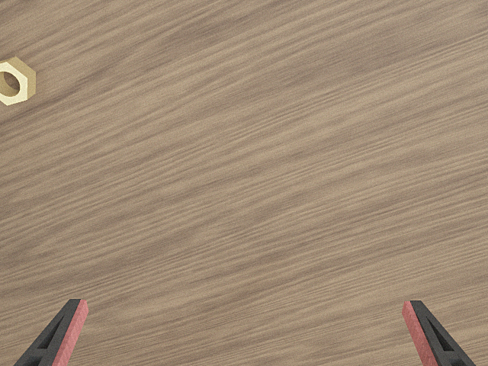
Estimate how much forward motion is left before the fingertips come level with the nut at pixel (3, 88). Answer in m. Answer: 0.065m.
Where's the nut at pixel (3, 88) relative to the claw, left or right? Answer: Left.
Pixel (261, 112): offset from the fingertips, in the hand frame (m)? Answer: 0.007m to the right, 0.044m up, 0.069m forward.
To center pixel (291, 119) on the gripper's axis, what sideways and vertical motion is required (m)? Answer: 0.020m to the right, 0.041m up.
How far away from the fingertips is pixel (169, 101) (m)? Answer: 0.091m.
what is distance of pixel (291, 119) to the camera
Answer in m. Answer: 0.192m.
